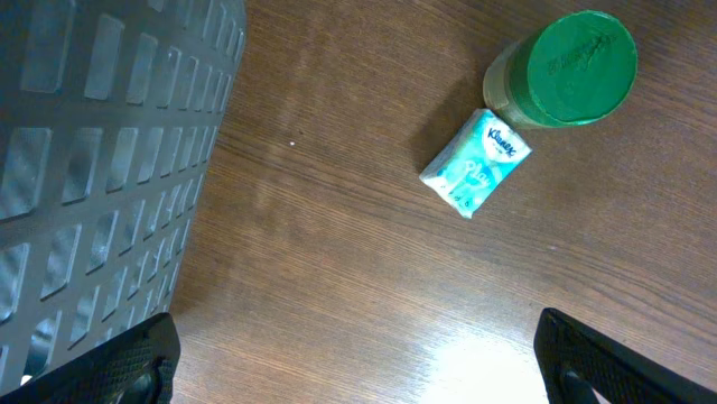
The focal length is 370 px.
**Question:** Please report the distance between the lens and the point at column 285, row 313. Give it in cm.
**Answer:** 33.7 centimeters.

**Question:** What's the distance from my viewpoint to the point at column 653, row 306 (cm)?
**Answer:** 33.2 centimeters.

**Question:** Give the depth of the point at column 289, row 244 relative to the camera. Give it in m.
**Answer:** 0.325 meters.

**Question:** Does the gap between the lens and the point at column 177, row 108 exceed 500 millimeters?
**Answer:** No.

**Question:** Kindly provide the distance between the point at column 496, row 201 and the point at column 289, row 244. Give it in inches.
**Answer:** 7.3 inches.

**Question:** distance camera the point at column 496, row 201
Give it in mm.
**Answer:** 317 millimeters.

